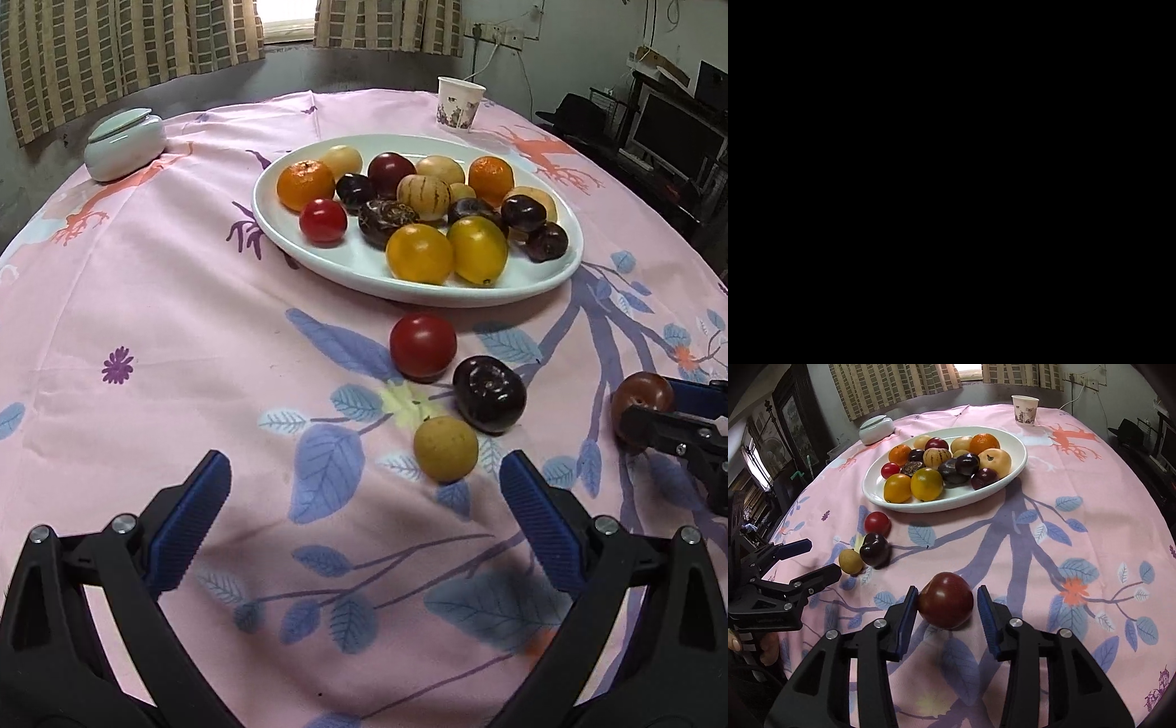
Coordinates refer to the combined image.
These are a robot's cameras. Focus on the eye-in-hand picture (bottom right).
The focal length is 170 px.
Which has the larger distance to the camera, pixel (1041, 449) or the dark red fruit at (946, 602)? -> Pixel (1041, 449).
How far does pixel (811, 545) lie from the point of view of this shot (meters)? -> 0.183 m.
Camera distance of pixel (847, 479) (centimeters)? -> 33.8 cm.
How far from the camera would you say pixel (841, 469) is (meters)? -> 0.411 m.
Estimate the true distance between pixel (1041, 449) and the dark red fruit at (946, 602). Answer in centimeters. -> 30.0 cm.
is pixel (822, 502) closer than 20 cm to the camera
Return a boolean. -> False
